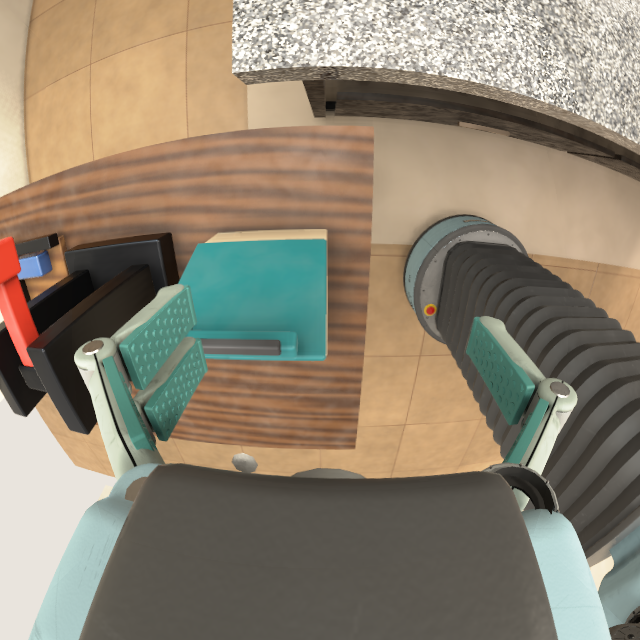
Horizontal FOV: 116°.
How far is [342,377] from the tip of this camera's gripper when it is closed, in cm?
36.5

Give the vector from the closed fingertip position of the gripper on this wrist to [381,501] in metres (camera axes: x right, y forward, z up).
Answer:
(-0.002, -0.113, -0.008)

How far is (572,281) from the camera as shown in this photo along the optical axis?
126.4 cm

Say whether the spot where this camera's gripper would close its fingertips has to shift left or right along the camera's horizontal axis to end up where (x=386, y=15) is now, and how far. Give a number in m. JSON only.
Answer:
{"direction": "right", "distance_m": 0.061}

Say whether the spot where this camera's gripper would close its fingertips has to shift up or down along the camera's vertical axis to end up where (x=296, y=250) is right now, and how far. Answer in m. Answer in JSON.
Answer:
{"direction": "up", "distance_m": 0.073}

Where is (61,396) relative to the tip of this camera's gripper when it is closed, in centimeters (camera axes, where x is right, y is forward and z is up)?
(-23.4, 7.5, -6.2)

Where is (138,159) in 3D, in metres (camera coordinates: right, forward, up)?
(-0.237, 0.329, 0.210)

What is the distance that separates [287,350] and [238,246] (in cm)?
15.1

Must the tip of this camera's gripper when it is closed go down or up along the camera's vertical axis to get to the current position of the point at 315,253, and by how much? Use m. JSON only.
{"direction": "up", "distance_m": 0.069}

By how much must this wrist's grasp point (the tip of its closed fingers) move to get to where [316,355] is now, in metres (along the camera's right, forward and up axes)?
(-0.009, 0.087, -0.019)

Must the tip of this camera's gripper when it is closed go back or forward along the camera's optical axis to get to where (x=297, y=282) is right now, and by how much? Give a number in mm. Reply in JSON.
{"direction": "forward", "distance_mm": 137}

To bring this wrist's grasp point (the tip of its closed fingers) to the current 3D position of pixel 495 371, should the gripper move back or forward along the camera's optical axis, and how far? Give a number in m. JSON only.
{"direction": "back", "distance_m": 0.027}

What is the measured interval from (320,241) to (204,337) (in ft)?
0.511

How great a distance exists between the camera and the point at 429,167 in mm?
1066

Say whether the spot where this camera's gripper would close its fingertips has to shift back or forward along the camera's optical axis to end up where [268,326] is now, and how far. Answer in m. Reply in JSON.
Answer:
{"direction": "forward", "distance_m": 0.105}

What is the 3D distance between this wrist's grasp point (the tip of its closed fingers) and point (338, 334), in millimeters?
317

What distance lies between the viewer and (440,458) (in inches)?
75.13

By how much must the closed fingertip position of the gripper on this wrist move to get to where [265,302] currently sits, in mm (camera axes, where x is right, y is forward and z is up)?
(-50, 122, 20)

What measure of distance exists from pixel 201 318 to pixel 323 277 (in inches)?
4.31

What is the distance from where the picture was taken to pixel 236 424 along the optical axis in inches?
21.62
